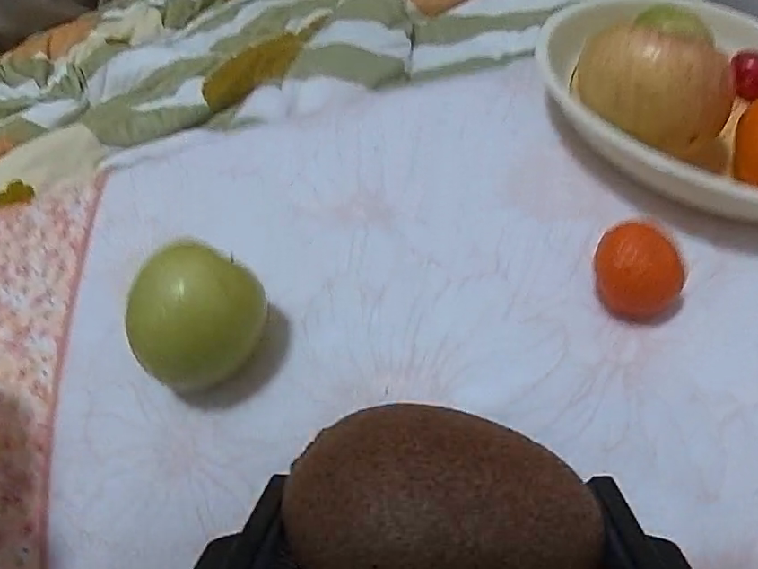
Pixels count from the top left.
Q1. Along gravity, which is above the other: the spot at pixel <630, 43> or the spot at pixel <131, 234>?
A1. spot at pixel <630, 43>

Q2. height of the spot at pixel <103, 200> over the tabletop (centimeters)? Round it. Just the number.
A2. 0

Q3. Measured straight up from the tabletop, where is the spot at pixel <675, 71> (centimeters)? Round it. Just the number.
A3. 6

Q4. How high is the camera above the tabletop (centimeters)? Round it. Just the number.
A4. 18

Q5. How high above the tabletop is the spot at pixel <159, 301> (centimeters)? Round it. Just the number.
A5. 4

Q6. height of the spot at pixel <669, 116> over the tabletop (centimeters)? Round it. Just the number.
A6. 5

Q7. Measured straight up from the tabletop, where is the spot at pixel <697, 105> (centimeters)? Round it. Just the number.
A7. 5

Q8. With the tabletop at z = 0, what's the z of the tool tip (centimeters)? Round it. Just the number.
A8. 5

